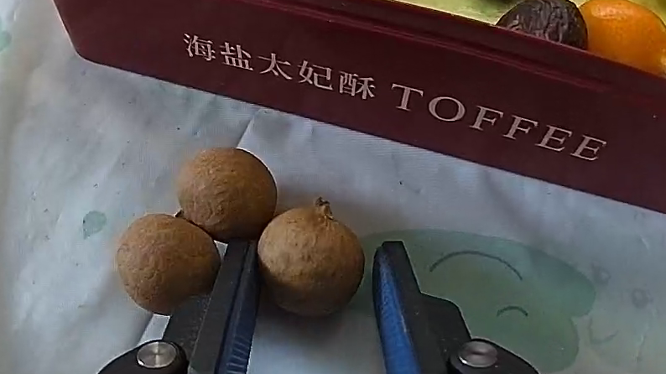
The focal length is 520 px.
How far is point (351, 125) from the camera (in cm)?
15.1
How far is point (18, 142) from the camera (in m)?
0.15
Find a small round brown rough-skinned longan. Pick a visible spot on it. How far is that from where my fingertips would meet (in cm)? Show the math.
Where the fingertips would meet: pixel (318, 268), depth ≈ 12.9 cm
Small round brown rough-skinned longan: pixel (308, 272), depth ≈ 10.8 cm
Ahead = object depth - fingertip depth = 10.8 - 12.9 = -2.1 cm
Right of the fingertips ≈ -0.2 cm
Down from the fingertips ≈ -0.5 cm
Straight-line distance = sqrt(ahead^2 + right^2 + down^2) = sqrt((-2.1)^2 + (-0.2)^2 + (-0.5)^2) = 2.2 cm
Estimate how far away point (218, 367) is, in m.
0.07
